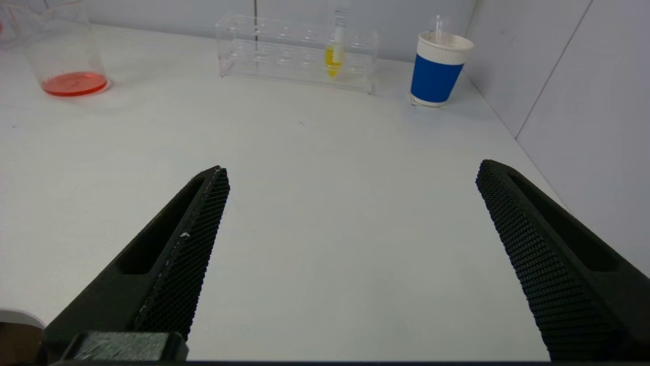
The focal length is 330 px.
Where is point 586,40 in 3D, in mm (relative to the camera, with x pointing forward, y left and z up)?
(341, -270, 152)

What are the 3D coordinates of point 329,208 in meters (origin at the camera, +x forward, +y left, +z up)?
(0.308, -0.002, -0.019)

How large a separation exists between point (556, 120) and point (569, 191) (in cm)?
8.5

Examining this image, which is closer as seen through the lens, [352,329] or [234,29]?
[352,329]

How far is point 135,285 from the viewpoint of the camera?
75mm

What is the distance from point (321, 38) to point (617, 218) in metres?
0.548

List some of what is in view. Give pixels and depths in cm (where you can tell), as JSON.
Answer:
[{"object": "clear rack", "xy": [284, 54]}, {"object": "beaker", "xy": [66, 55]}, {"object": "blue cup", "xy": [436, 71], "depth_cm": 46.2}, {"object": "yellow tube", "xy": [329, 62], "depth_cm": 50.1}, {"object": "bench", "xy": [325, 168], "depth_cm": 35.6}]

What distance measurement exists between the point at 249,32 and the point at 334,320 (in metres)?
0.599

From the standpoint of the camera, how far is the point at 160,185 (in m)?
0.307

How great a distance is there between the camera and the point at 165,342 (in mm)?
62

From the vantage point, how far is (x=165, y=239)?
0.095m

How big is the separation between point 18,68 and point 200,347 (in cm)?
51.0

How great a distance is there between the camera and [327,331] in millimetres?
217

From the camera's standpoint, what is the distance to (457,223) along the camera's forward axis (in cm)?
31.0

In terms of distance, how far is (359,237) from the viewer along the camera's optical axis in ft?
0.932

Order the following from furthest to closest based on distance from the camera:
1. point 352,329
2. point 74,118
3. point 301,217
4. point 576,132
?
point 74,118 → point 576,132 → point 301,217 → point 352,329

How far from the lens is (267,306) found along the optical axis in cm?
22.6

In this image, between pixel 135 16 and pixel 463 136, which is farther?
pixel 135 16
